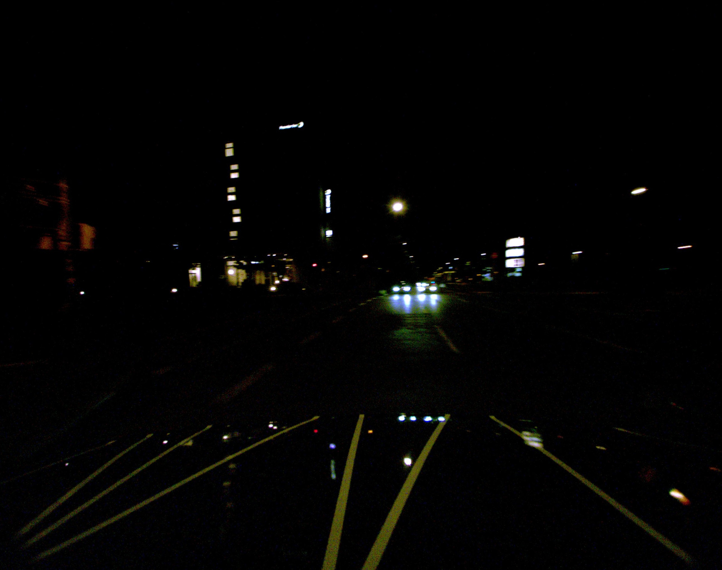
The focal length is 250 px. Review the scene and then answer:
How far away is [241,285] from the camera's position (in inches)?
1314

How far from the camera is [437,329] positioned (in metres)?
8.16

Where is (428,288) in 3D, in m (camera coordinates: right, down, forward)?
(8.31, 0.12, 31.76)

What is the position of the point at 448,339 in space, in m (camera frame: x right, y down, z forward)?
(2.33, 1.41, 6.84)

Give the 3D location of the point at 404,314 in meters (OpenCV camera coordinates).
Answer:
(1.92, 1.23, 11.62)

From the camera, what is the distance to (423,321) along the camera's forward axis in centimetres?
992

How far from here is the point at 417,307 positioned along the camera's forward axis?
47.8 ft

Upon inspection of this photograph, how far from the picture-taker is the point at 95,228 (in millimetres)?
24743

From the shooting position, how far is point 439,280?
74.2 m

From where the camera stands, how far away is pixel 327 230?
110ft

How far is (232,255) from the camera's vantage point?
30087 mm

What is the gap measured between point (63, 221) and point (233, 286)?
2473cm

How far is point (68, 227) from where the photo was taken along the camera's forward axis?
5.32 m

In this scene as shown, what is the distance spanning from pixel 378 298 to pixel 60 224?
19565 mm

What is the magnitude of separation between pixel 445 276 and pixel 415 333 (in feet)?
170
